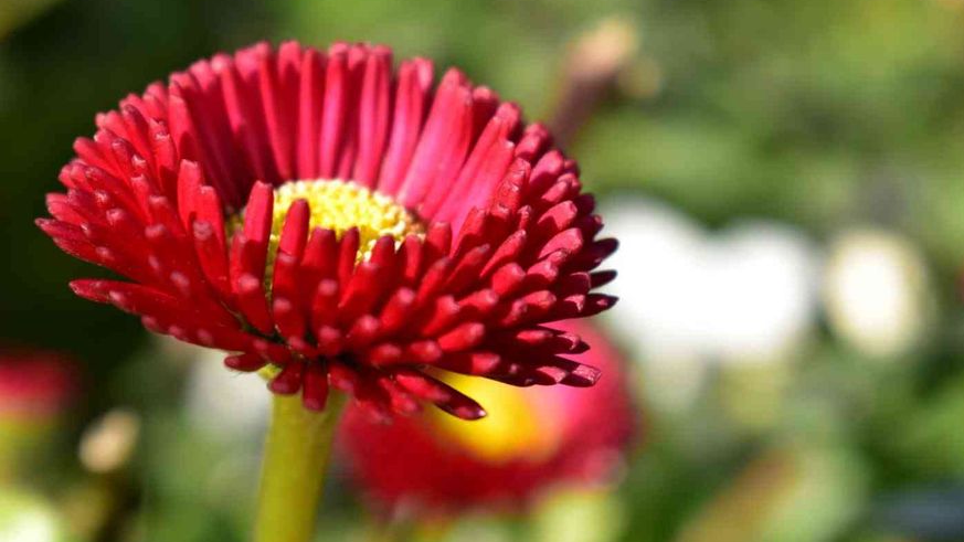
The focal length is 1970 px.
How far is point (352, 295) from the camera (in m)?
0.129
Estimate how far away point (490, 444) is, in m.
0.226
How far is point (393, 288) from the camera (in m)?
0.129
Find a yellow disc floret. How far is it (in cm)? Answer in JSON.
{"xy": [345, 211], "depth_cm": 15.2}
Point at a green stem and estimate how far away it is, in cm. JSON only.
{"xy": [294, 477], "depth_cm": 14.3}
